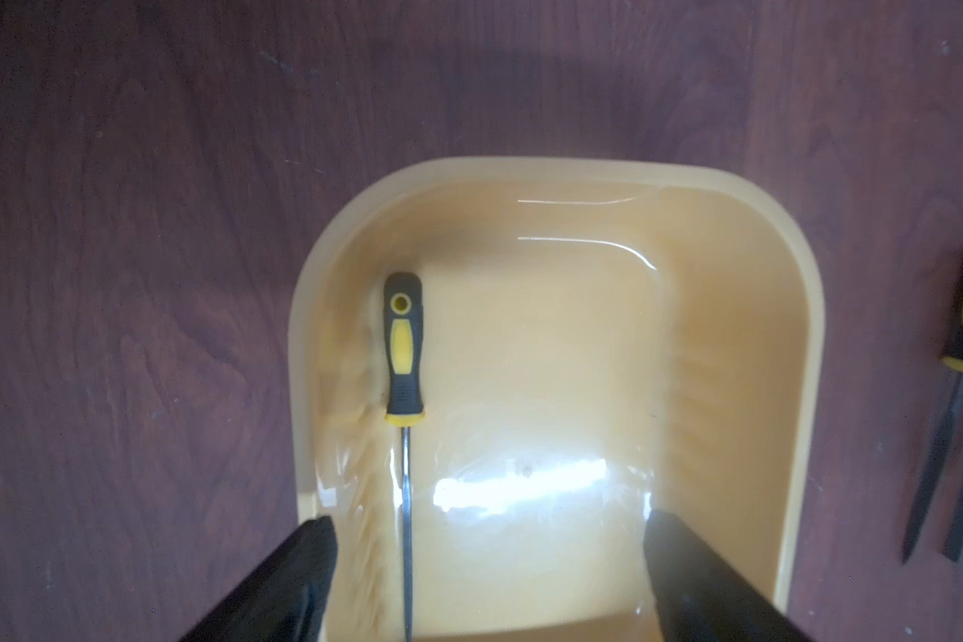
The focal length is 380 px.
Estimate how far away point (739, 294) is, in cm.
14.4
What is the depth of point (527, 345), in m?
0.18
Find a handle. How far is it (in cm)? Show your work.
Location: (401, 284)
Opposite edges: (403, 272), (404, 427)
Span in the image = sqrt((404 - 403)^2 + (427 - 272)^2) = 155 px
Actual span ≈ 6.3 cm
Depth = focal length * actual span / span in the image = 380 * 6.3 / 155 = 15.4 cm
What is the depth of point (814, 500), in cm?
21.6
